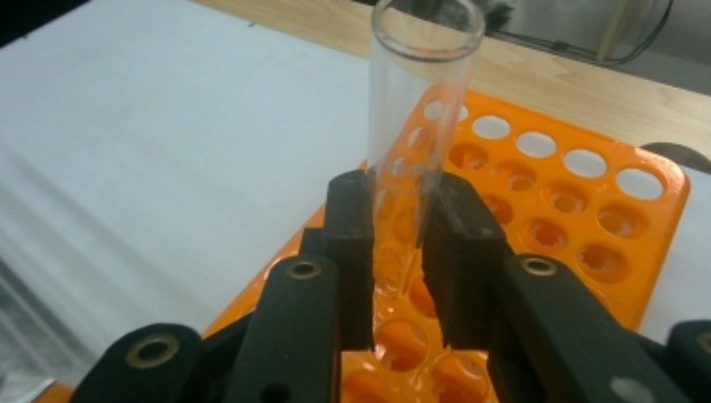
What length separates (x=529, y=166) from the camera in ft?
0.590

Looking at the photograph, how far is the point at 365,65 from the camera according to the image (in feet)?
1.063

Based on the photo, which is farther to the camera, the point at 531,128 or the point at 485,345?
the point at 531,128

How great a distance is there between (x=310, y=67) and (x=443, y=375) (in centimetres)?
26.5

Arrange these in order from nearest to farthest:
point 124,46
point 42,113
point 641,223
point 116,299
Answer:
point 641,223
point 116,299
point 42,113
point 124,46

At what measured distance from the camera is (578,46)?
1423 millimetres

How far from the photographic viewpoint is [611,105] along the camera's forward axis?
11.60 inches

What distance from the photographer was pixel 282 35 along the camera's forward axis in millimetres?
365

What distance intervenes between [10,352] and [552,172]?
27.5cm

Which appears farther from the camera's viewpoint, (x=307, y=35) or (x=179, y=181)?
(x=307, y=35)

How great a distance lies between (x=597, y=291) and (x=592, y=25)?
5.531 feet

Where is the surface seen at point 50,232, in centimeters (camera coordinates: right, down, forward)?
(-18.6, 1.9, 25.4)

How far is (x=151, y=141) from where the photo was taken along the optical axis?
0.296 m

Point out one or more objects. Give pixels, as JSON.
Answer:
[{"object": "clear glass tube", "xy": [419, 105]}]

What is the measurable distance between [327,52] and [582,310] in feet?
1.040

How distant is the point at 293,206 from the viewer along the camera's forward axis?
0.245 metres

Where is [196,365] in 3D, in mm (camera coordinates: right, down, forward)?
(-22, 23, 58)

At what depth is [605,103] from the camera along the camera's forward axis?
29.6 centimetres
